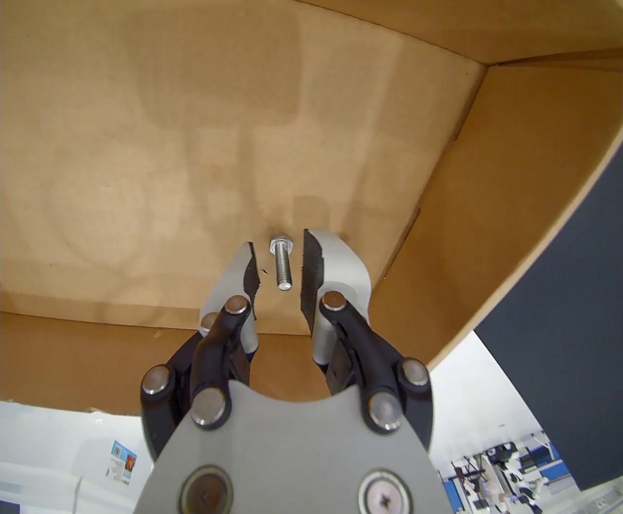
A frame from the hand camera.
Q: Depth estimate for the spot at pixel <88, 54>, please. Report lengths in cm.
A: 8.5 centimeters.
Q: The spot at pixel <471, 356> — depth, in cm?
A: 185.9 centimeters.
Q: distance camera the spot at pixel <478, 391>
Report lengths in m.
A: 2.390 meters.
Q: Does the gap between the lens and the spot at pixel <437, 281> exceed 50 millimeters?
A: Yes.
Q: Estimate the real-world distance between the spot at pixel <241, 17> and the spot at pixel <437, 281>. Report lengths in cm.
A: 14.2 centimeters.
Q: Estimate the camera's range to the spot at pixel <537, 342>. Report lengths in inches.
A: 22.7 inches.
